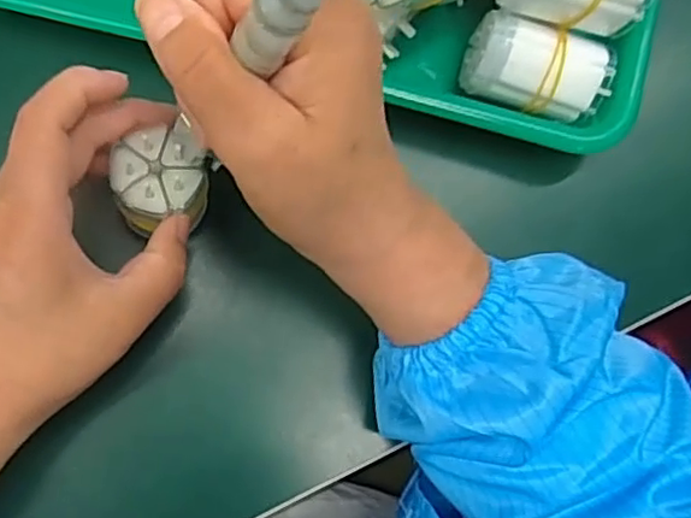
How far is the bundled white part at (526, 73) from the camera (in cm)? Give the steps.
Opposite edges: (465, 50), (609, 94)
Real span ≈ 7.1 cm
Span in pixels = √((609 - 465)² + (94 - 50)²) = 151 px
Focal length ≈ 730 px
Depth = focal length · real span / span in pixels = 730 · 7.1 / 151 = 34.3 cm
